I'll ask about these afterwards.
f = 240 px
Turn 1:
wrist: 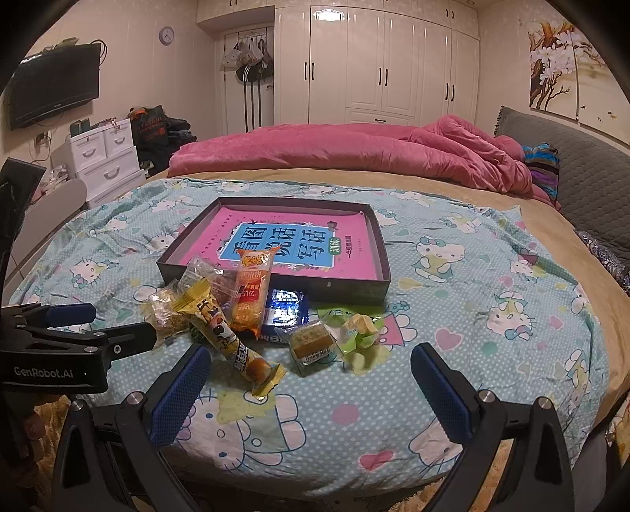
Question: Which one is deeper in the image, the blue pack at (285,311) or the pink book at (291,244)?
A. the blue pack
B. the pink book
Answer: B.

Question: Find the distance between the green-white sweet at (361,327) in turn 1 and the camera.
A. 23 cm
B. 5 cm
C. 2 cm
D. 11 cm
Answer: A.

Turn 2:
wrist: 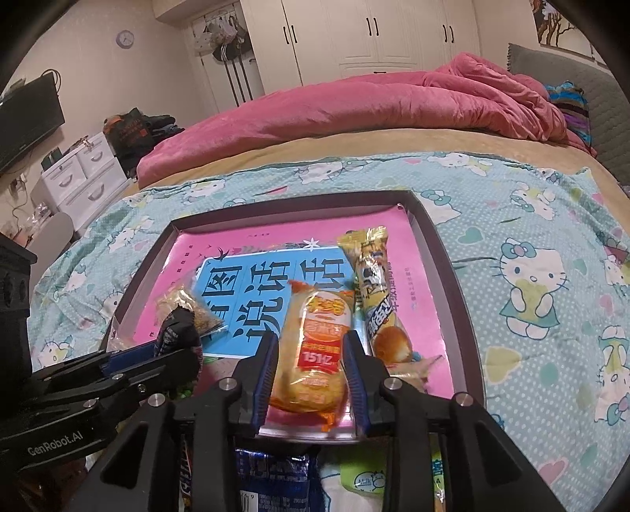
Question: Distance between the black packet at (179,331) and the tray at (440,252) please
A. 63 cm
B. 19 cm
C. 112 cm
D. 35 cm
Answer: B.

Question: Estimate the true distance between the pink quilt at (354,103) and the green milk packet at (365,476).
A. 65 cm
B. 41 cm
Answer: A.

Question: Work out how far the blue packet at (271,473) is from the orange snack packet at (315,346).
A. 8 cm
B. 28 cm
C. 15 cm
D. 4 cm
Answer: A.

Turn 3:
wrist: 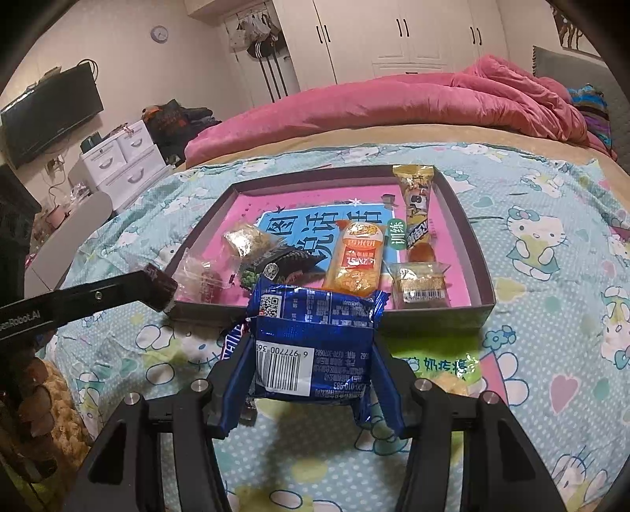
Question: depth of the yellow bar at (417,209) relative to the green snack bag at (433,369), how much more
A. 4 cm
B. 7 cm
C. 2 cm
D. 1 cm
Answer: A.

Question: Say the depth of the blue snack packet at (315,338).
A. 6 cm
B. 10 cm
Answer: B.

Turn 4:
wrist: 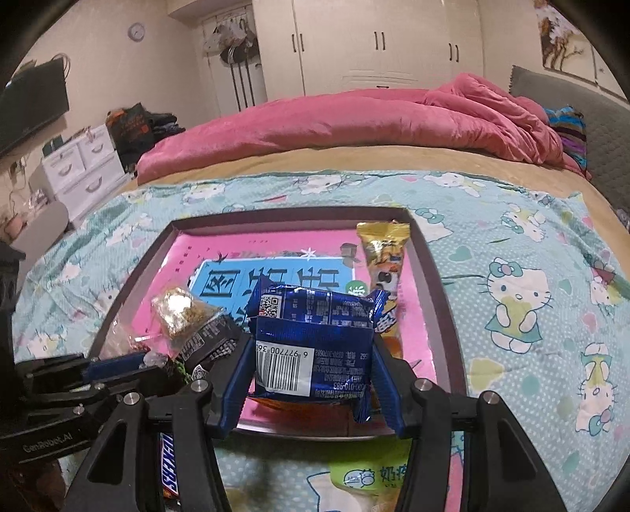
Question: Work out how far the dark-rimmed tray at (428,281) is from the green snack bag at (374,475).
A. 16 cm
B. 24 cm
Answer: A.

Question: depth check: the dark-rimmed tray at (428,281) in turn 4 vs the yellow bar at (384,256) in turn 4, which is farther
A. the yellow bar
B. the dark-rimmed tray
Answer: B.

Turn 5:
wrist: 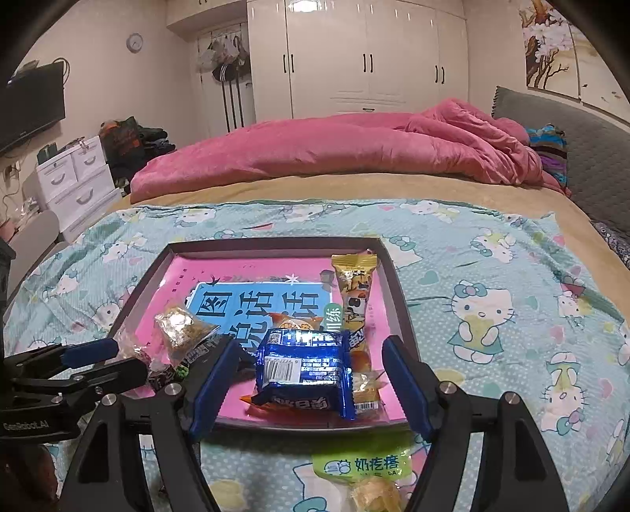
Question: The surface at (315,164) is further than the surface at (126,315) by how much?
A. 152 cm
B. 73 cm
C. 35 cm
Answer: C.

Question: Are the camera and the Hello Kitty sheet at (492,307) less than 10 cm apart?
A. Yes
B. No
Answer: B.

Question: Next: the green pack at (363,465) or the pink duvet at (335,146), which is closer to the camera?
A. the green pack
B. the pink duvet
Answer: A.

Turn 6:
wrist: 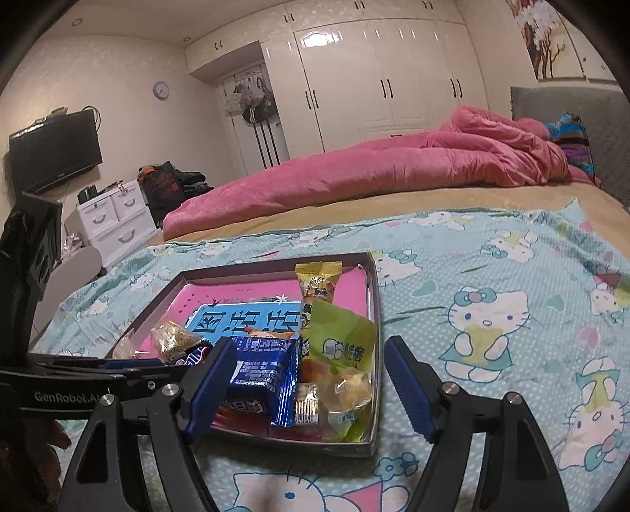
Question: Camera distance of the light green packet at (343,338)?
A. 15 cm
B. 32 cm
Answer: A.

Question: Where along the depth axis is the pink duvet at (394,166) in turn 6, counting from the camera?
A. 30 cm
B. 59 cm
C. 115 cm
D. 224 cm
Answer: B.

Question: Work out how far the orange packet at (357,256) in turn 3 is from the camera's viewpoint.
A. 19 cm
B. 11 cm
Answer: A.

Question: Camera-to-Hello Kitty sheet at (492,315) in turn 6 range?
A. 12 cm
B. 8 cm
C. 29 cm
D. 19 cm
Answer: D.

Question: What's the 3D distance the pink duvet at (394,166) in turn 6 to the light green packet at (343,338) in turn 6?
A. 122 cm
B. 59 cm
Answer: B.

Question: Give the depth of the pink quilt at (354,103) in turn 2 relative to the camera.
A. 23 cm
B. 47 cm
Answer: B.

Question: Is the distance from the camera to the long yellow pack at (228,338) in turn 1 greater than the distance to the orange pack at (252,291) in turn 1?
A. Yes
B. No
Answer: B.

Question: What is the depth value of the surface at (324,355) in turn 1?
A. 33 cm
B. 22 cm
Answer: B.

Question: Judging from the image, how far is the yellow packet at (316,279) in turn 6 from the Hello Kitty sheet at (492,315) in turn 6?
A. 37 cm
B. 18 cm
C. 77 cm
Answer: B.

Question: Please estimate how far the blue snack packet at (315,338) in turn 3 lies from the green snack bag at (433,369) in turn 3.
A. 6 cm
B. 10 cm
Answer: B.

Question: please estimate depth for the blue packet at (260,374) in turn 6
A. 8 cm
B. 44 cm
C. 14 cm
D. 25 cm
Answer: C.

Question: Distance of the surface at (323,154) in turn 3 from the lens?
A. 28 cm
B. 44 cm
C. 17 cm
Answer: B.

